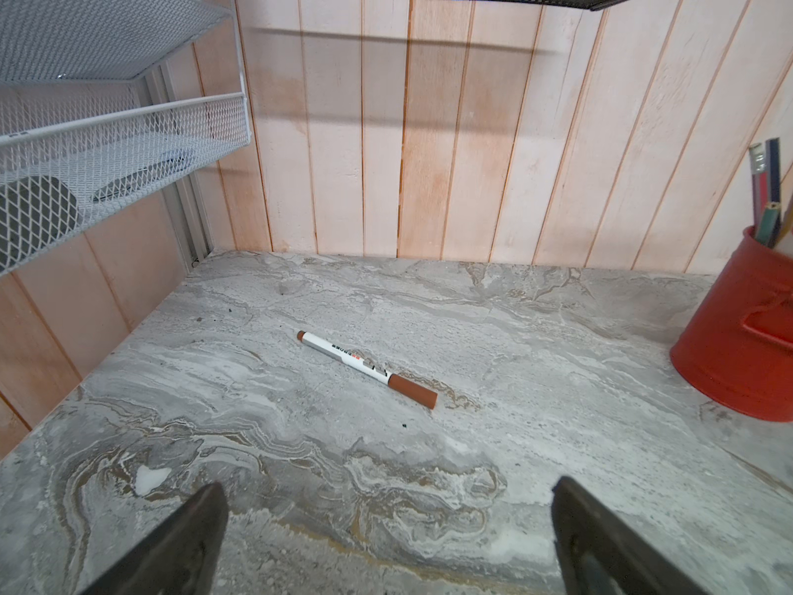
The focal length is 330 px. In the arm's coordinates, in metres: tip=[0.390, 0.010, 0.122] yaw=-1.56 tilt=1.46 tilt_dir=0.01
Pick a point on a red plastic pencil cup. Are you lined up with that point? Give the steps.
Red plastic pencil cup: at (777, 333)
Going straight down, the gripper lands: below the image
Offset right in the image ≈ 0.270 m
Offset up in the image ≈ 0.130 m
Image right, in the arm's axes = (cos(yaw), sin(yaw)) = (cos(-1.56), sin(-1.56)) = (0.011, -1.000)
Image up, in the arm's axes = (-sin(yaw), cos(yaw)) = (1.000, 0.011)
Move = offset right * image right + offset up * image up = 0.270 * (0.011, -1.000) + 0.130 * (1.000, 0.011) = (0.133, -0.269) m
New position = tip + move = (0.390, 0.010) + (0.133, -0.269) = (0.523, -0.259) m
Length of the move = sqrt(0.133^2 + (-0.269)^2) = 0.300 m
Lined up (within 0.02 m)? 0.300 >= 0.02, so no
